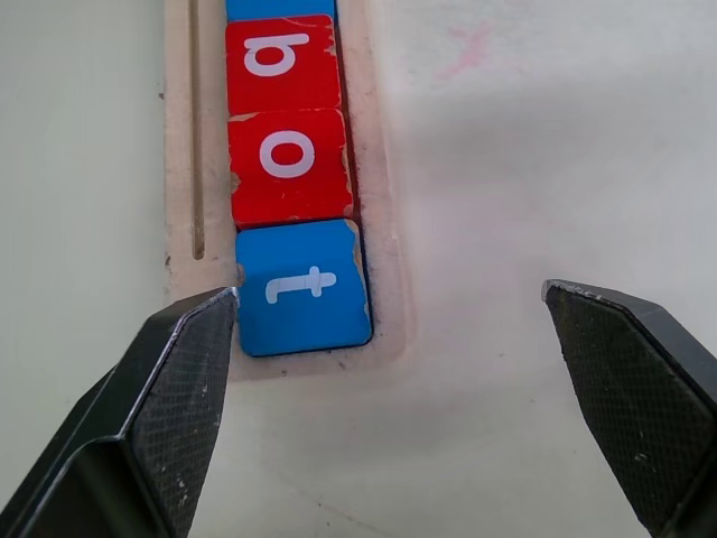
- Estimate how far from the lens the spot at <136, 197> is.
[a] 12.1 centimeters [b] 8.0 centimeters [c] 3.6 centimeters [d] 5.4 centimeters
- [a] 12.1 centimeters
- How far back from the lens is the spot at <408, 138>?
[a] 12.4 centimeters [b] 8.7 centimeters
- [a] 12.4 centimeters
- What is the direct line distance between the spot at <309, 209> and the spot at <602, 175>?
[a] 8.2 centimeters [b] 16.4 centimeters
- [a] 8.2 centimeters
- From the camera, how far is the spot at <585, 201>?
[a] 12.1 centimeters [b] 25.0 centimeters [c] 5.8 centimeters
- [a] 12.1 centimeters
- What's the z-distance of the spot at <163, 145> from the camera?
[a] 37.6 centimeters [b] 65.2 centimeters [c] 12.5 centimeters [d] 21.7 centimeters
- [c] 12.5 centimeters
